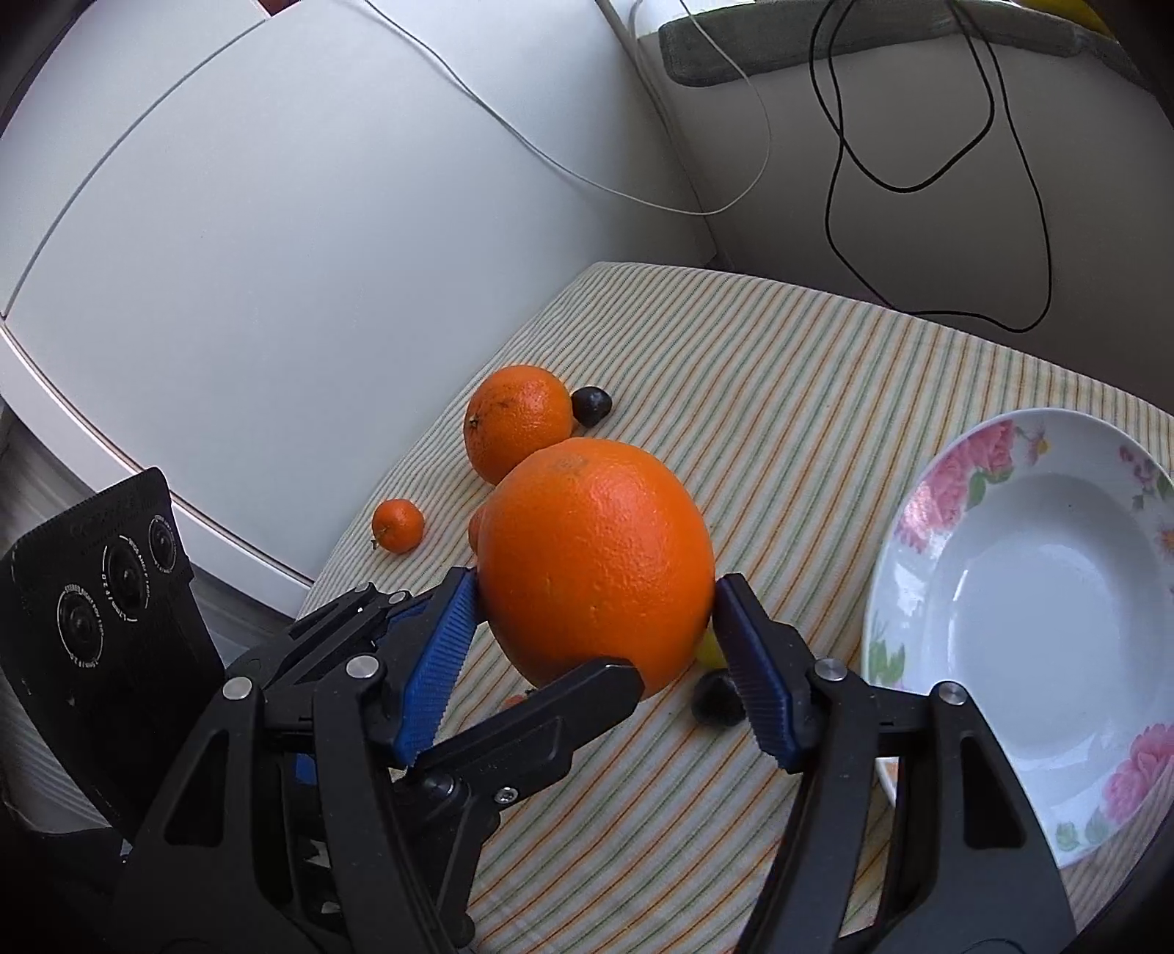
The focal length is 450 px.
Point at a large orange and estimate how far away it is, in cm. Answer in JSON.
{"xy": [593, 541], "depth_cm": 9.7}
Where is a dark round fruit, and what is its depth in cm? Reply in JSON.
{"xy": [715, 697], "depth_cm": 14.2}
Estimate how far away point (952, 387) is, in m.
0.17
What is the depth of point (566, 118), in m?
0.34
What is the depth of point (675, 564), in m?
0.10
